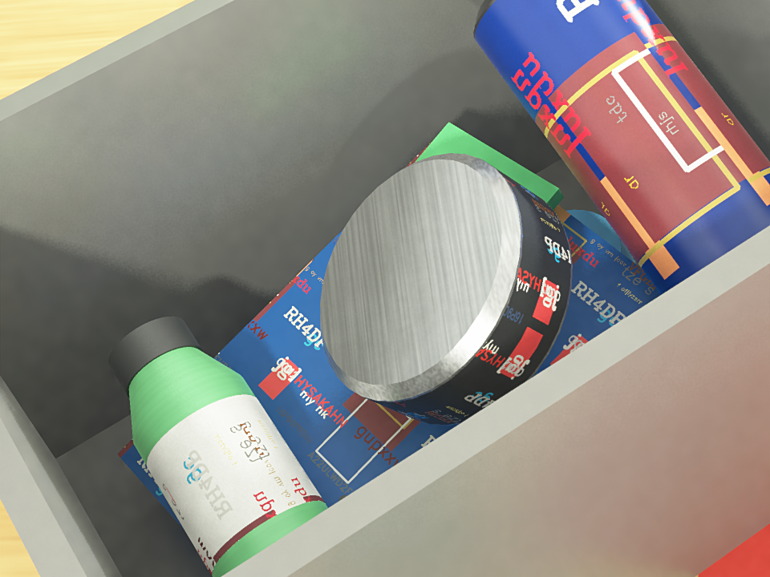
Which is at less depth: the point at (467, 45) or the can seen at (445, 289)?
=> can seen at (445, 289)
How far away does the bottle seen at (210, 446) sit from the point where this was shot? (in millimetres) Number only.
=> 415
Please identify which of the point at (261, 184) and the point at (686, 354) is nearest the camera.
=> point at (686, 354)
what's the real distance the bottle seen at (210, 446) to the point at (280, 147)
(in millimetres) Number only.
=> 128
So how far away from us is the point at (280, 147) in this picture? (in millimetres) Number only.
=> 488
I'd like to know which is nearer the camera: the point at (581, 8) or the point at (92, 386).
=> point at (581, 8)
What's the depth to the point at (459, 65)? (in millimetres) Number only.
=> 515
